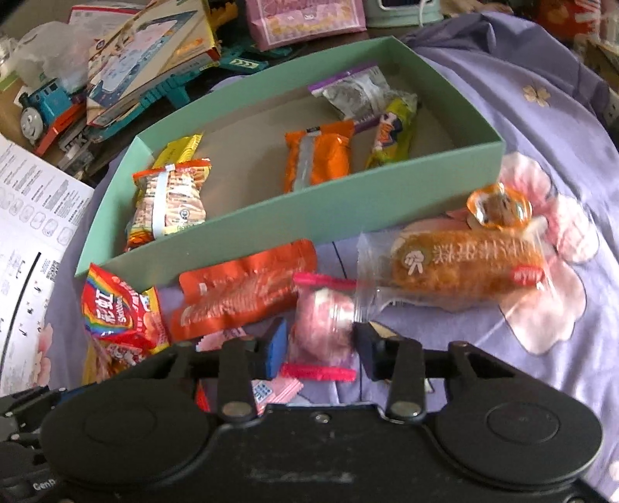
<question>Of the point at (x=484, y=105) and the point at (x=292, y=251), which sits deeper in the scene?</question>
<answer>The point at (x=484, y=105).</answer>
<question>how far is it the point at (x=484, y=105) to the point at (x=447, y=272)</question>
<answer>0.228 metres.</answer>
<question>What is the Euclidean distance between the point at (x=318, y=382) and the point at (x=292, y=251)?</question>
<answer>0.094 metres.</answer>
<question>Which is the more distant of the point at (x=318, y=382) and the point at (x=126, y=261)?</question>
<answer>The point at (x=126, y=261).</answer>
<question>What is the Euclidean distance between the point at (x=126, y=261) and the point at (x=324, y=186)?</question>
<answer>0.173 metres.</answer>
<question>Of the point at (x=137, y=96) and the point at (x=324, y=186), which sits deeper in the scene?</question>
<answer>The point at (x=137, y=96).</answer>
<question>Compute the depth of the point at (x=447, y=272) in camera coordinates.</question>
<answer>0.144 metres.</answer>
